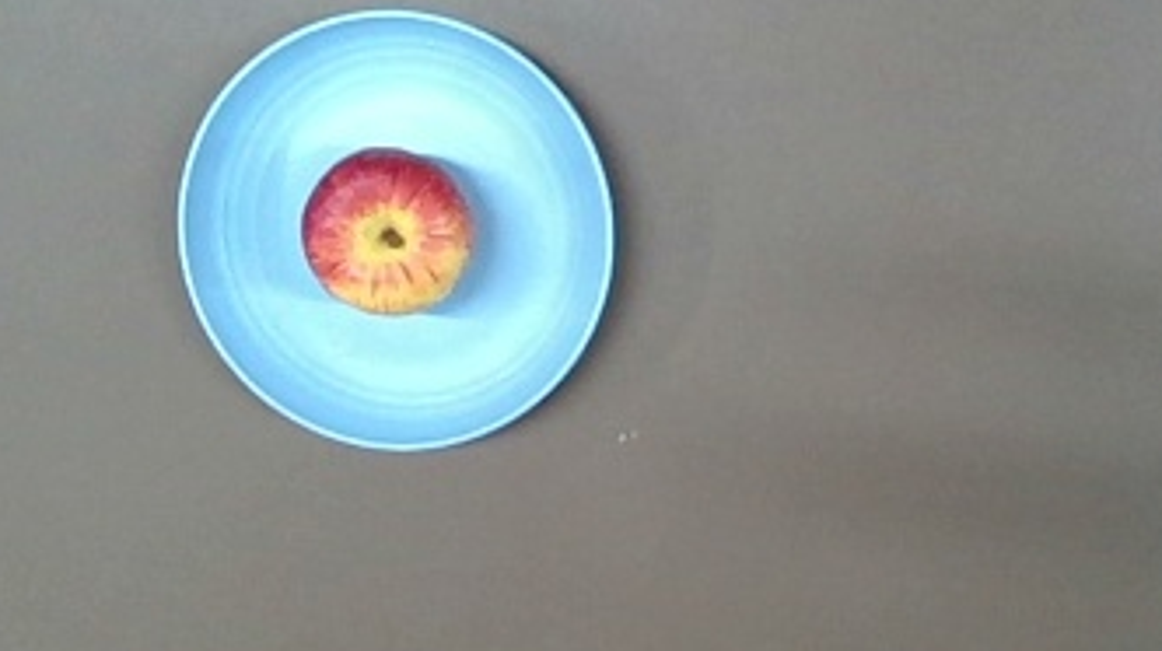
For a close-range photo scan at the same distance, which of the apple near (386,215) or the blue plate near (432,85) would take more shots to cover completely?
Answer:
The blue plate
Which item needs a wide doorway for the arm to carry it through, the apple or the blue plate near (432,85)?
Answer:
The blue plate
